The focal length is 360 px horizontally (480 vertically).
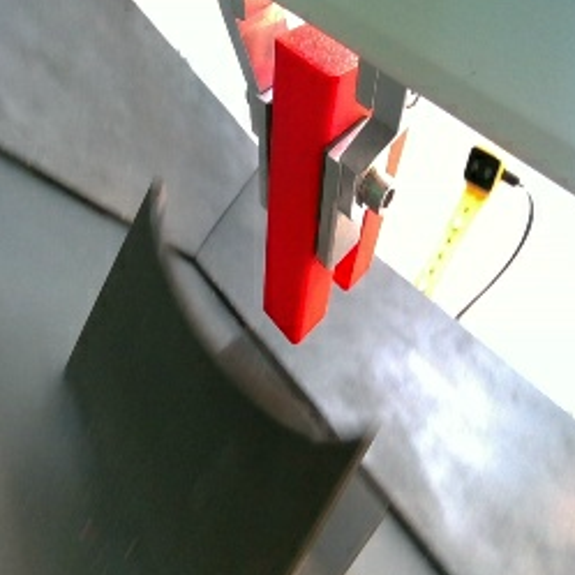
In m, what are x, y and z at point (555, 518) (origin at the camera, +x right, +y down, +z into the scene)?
(0.215, 0.139, 0.289)

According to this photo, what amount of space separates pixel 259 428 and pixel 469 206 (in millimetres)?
477

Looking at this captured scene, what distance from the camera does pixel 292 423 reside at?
0.101 metres

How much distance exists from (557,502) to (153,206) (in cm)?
35.2

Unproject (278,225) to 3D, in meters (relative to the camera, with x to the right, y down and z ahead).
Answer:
(-0.004, -0.019, 0.148)

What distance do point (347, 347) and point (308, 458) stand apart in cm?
29.2

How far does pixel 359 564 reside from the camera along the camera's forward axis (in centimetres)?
20.6

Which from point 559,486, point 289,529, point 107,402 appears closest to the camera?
point 289,529

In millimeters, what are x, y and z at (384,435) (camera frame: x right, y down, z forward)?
(87, 100, 324)

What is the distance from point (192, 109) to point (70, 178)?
0.198 m

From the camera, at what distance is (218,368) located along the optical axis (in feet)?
0.384

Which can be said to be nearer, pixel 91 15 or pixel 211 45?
pixel 91 15

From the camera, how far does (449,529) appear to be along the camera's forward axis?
280 millimetres

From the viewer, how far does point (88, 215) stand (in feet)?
1.090

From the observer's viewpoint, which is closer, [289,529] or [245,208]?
[289,529]

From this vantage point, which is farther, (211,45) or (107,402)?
(211,45)

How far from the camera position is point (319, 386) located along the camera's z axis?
0.352 meters

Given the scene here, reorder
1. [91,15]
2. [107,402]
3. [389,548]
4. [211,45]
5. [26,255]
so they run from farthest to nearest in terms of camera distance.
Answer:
[211,45] > [91,15] > [389,548] > [26,255] > [107,402]

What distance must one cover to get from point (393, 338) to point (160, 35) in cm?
39.2

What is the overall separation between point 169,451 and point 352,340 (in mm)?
288

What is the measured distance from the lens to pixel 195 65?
92.8cm

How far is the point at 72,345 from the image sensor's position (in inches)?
6.94

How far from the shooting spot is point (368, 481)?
0.995ft
